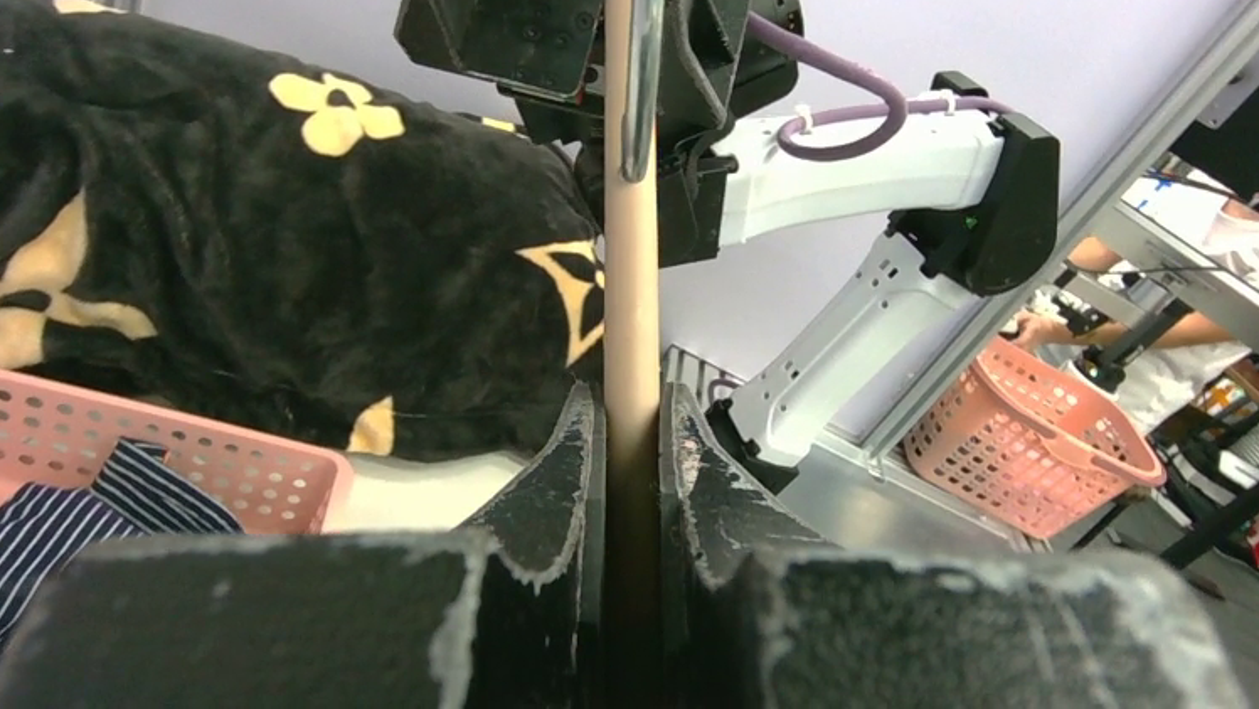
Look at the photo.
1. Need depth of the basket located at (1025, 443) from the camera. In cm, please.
About 89.2cm.
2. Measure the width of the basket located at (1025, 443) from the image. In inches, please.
About 9.6in.
